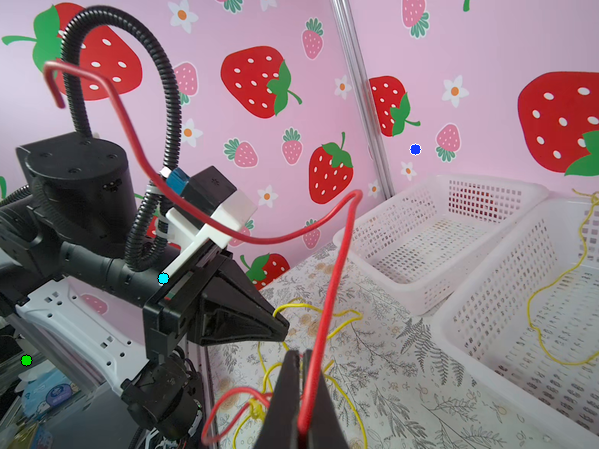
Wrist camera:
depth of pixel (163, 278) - 7.9 inches
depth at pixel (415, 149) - 29.5 inches
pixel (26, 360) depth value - 35.7 inches
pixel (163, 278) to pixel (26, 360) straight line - 46.1 inches
